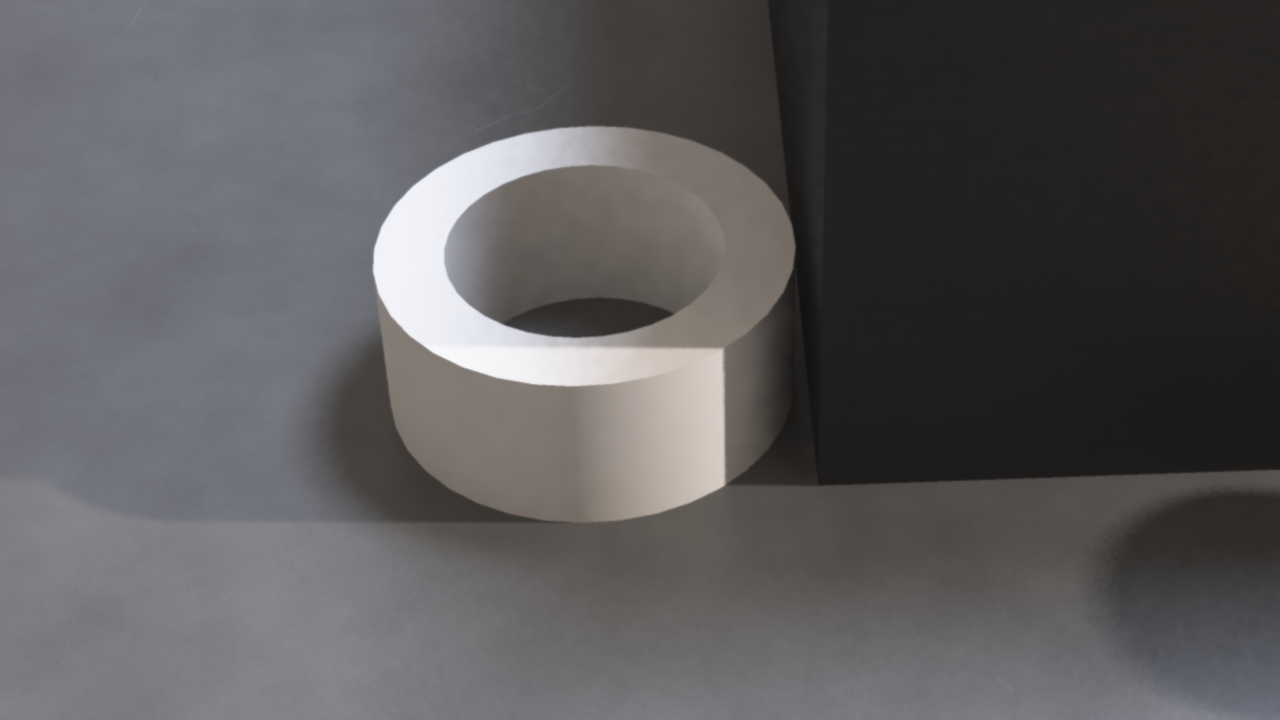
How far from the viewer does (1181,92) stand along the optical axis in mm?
582

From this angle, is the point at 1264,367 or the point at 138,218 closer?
the point at 1264,367

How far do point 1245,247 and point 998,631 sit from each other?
114 mm

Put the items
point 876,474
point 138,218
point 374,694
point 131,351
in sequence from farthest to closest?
point 138,218, point 131,351, point 876,474, point 374,694

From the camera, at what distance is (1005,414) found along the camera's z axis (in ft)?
2.124

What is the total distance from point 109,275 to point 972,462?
0.268 m

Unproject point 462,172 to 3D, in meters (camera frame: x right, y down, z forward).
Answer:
(-0.050, -0.053, 0.695)

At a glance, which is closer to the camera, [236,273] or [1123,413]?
[1123,413]

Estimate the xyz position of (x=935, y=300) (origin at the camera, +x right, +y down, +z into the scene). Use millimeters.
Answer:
(74, -15, 622)

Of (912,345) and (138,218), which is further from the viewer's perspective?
(138,218)

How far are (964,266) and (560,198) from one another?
0.451 ft

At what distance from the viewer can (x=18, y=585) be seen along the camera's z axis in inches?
25.36

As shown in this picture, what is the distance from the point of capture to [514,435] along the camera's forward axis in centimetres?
63.9

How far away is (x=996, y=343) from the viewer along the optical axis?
631mm

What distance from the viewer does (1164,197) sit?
60.2cm

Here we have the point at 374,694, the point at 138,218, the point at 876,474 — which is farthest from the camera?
the point at 138,218

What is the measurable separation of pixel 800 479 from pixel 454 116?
20.4 centimetres

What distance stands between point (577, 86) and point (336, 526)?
8.41 inches

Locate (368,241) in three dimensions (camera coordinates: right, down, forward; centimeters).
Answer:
(-8.3, -3.6, 75.2)

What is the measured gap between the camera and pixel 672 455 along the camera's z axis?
0.646 metres

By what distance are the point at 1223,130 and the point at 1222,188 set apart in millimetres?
17

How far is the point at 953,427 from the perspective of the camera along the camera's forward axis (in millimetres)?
650

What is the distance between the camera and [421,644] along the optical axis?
2.045 ft
